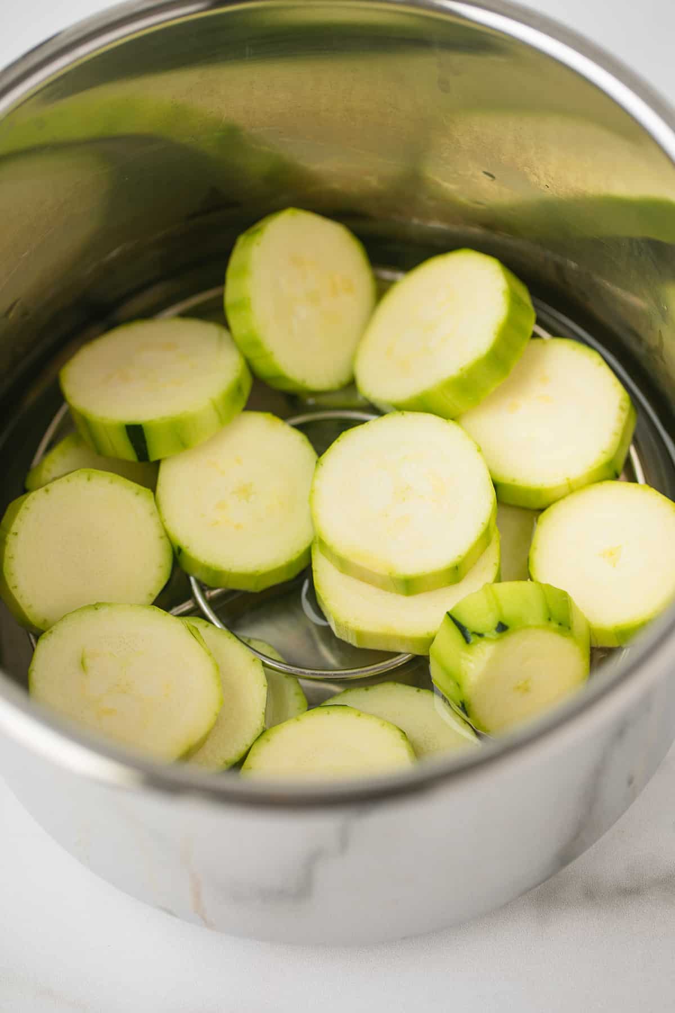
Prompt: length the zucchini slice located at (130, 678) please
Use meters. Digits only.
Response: 0.051

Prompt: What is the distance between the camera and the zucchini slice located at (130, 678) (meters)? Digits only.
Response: 0.425

